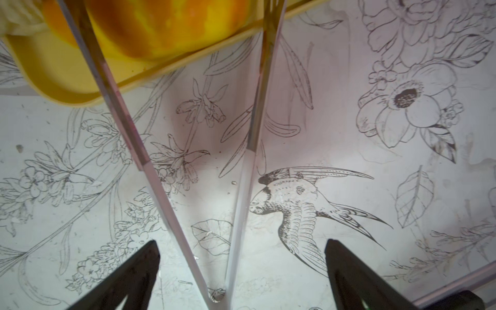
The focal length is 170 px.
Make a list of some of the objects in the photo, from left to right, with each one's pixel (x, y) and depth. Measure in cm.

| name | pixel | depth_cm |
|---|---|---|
| yellow tray | [57, 70] | 12.8 |
| yellow bell pepper | [148, 29] | 10.6 |

